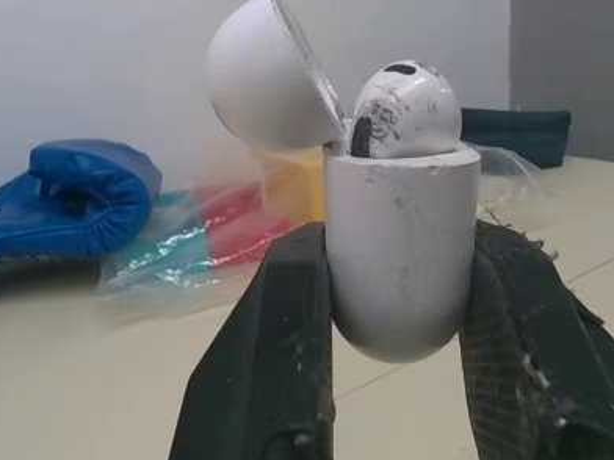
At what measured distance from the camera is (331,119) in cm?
7.8

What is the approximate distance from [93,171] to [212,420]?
48.5 centimetres

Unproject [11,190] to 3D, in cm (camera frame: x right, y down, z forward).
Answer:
(-27.7, -3.8, 58.1)

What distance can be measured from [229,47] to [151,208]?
0.468 metres

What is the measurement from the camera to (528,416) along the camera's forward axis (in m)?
0.062

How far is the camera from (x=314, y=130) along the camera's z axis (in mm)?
79

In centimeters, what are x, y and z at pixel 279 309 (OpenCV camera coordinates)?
(-0.3, 0.9, 7.1)

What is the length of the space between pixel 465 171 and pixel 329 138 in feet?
0.060

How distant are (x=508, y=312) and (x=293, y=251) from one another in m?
0.029

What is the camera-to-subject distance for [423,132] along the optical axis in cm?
7.6

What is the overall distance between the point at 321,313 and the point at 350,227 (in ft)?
0.042

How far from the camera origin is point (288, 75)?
7.4 cm

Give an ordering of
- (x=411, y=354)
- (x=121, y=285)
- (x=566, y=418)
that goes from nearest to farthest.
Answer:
1. (x=566, y=418)
2. (x=411, y=354)
3. (x=121, y=285)

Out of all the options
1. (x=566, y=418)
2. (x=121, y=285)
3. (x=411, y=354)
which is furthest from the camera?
(x=121, y=285)

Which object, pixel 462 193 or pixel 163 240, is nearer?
pixel 462 193

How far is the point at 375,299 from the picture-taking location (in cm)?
7.9

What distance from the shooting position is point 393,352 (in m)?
0.082

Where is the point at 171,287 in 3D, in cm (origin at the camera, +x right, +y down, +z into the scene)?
(-10.6, 4.4, 48.5)

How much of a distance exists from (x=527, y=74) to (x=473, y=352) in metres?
0.941

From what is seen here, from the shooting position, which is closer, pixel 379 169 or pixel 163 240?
pixel 379 169

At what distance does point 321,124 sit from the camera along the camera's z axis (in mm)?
78

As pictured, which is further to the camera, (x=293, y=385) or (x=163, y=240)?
(x=163, y=240)

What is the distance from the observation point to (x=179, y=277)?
0.499m
